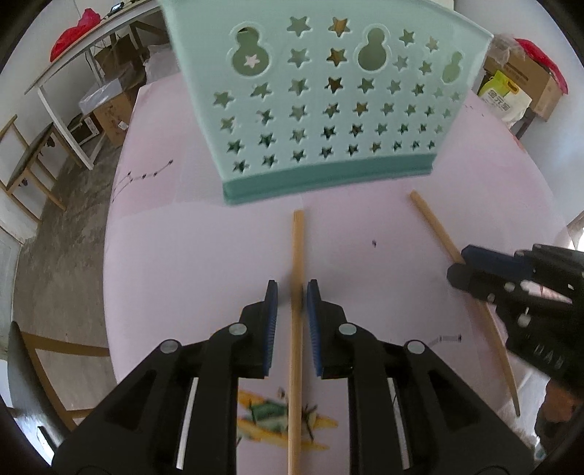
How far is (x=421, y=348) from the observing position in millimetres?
64

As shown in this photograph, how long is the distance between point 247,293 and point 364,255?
8.3cm

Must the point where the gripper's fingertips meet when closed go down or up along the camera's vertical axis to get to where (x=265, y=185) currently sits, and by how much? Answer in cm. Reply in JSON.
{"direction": "up", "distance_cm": 6.7}

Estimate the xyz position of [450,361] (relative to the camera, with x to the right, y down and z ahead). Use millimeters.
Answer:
(113, 93, 111)

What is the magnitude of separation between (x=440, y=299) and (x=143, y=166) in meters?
0.308

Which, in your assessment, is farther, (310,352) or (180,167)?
(180,167)

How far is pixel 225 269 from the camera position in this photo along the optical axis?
0.146 metres

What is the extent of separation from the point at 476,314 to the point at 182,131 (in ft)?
1.158

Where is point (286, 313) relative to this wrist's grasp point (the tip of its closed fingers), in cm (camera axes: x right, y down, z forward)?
(-0.4, 1.5, 0.2)

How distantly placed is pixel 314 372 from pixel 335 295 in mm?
52

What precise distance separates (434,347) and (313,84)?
17.8 cm

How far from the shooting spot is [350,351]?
0.070m

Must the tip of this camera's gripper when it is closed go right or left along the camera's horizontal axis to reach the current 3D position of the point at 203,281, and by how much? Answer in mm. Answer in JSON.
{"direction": "left", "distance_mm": 61}

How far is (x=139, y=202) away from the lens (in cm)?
17.4

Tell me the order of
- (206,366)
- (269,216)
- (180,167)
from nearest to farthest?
(206,366) < (269,216) < (180,167)

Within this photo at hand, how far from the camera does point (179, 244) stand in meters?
0.154

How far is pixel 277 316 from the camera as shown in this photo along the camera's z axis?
0.433ft

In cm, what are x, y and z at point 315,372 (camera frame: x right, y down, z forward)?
(1.3, 8.4, 11.5)

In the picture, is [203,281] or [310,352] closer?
[310,352]

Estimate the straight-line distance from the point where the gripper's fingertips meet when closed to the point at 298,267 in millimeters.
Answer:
19

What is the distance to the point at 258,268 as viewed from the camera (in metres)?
0.146

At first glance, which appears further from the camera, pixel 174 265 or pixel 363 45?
pixel 174 265

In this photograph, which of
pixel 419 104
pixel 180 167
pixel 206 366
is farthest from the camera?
pixel 180 167

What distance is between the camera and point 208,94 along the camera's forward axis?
84 millimetres

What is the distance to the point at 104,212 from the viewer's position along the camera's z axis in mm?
730

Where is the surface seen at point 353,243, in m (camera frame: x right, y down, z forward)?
(0.043, 0.008, 0.155)
